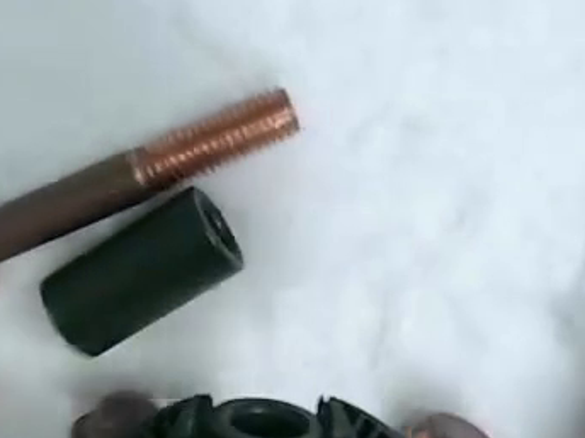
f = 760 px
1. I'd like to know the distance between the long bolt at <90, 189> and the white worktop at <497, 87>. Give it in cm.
7.5
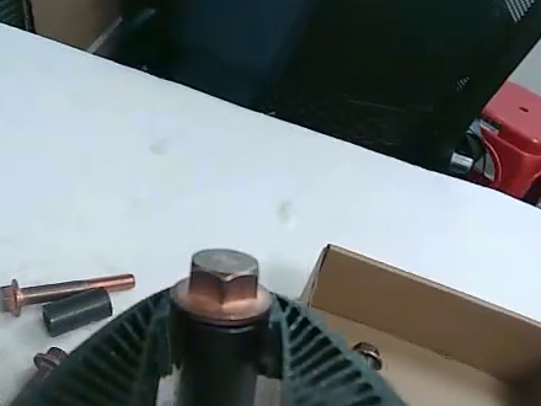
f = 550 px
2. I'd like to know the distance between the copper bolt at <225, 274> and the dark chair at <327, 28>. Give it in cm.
54.9
